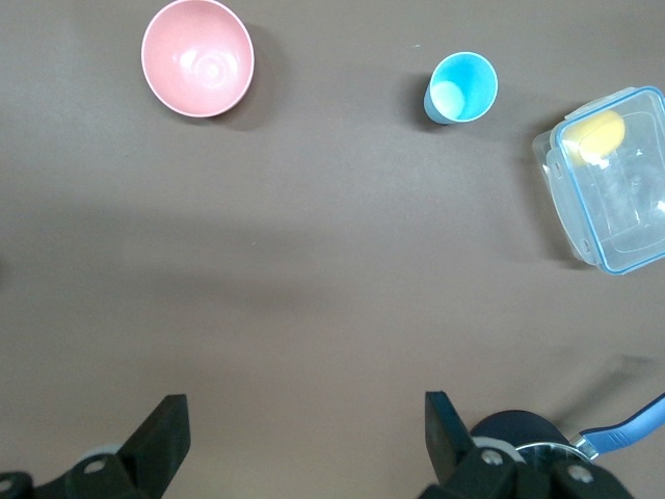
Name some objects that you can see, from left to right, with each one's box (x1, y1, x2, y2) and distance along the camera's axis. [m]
pink bowl: [141, 0, 255, 117]; 0.518 m
blue cup: [424, 52, 498, 125]; 0.524 m
clear plastic container: [533, 87, 665, 274]; 0.505 m
yellow lemon: [562, 110, 626, 166]; 0.498 m

